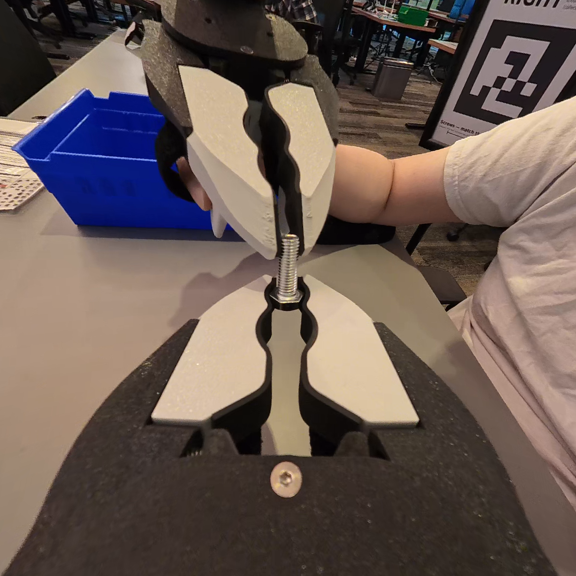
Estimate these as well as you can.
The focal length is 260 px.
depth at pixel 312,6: 1.704 meters
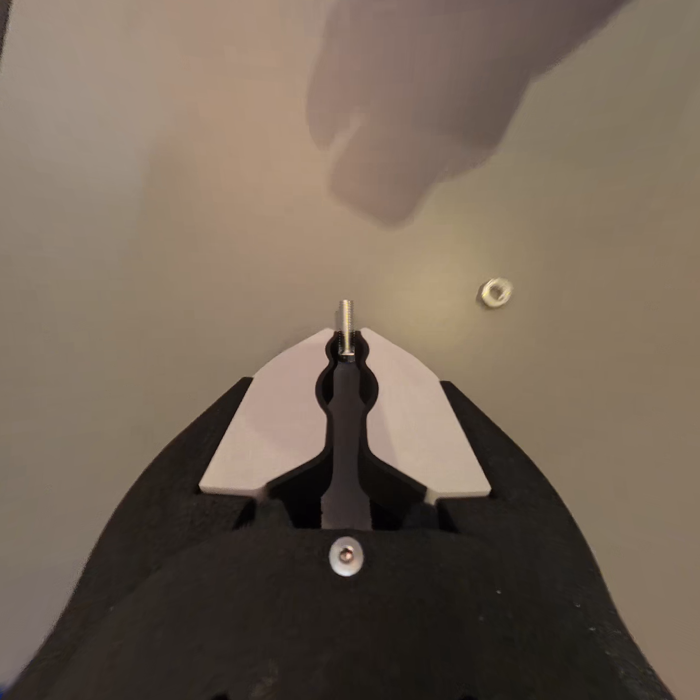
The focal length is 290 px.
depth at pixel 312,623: 0.042 meters
